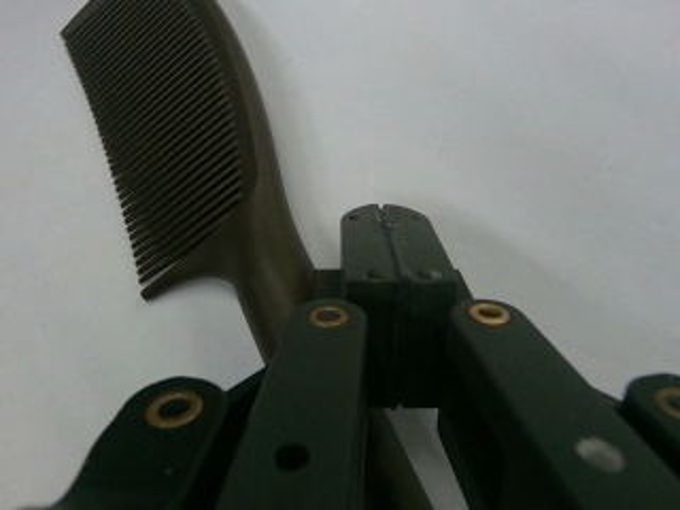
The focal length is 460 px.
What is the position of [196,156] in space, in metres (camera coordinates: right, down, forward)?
(-0.038, -0.026, 0.124)

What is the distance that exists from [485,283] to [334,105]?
0.208ft

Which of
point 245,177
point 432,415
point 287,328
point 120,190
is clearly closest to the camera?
point 287,328

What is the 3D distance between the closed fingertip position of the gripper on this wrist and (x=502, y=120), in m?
0.053

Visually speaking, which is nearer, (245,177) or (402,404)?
(402,404)

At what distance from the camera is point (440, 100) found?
0.399ft

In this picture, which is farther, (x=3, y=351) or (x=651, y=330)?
(x=3, y=351)

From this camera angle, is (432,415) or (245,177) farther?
(245,177)

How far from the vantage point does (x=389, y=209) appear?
109mm

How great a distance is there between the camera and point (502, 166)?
11.2 cm

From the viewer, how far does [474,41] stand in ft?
0.412

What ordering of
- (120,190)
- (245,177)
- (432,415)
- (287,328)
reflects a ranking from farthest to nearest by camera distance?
(120,190)
(245,177)
(432,415)
(287,328)

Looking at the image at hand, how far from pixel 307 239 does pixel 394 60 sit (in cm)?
5.9

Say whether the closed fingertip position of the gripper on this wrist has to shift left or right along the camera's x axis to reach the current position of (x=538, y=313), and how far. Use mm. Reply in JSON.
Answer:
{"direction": "right", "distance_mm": 33}

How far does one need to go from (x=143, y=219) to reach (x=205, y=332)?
3.7 centimetres

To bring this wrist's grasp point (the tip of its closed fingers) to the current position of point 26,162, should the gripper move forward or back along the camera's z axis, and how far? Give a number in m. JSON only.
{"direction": "forward", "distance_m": 0.029}

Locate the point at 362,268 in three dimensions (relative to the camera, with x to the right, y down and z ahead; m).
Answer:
(0.004, 0.002, 0.082)

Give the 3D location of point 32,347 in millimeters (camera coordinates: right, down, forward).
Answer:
(-80, 24, 120)

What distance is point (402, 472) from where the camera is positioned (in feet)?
0.268

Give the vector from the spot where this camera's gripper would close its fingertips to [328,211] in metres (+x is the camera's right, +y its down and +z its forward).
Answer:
(-0.014, -0.020, 0.005)

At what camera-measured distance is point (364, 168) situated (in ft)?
0.391

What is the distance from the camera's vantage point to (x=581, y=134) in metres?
0.111

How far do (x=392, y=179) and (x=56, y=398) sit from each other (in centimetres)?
10.0

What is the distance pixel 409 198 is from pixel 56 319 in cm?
9.7

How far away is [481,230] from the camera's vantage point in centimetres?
10.8

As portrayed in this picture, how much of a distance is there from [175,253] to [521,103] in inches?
3.79

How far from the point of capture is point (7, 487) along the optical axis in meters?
0.109
